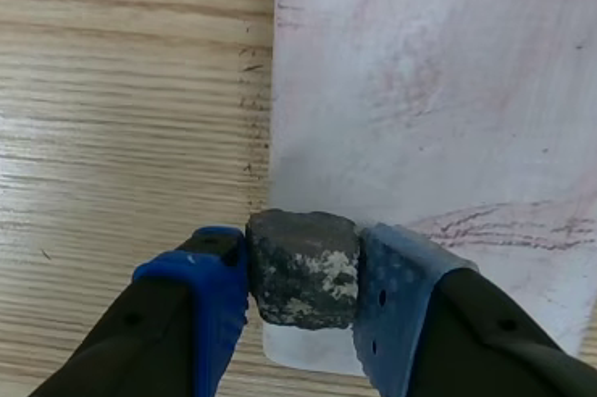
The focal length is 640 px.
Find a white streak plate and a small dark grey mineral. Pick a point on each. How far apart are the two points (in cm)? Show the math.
White streak plate: at (480, 47), depth ≈ 10.0 cm
Small dark grey mineral: at (305, 270), depth ≈ 12.6 cm
Offset across the image ≈ 4.4 cm
Depth offset = 12.6 - 10.0 = 2.6 cm
Distance = sqrt(offset across the image^2 + depth offset^2) = sqrt(4.4^2 + 2.6^2) = 5.1 cm
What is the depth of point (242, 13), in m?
0.11
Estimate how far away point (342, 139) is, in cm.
11.0
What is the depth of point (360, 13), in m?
0.10
